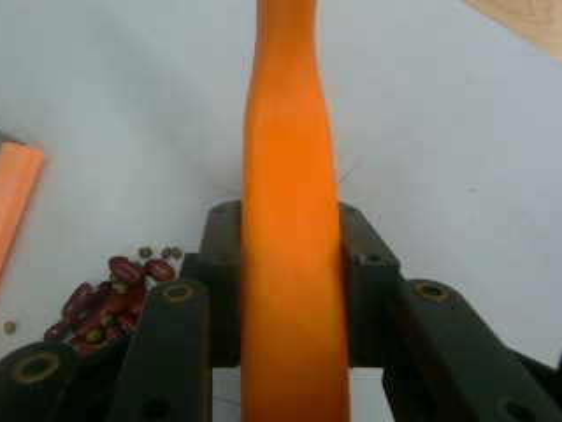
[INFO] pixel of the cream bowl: not in this picture
[INFO] small round green beans (x, y): x=9, y=326
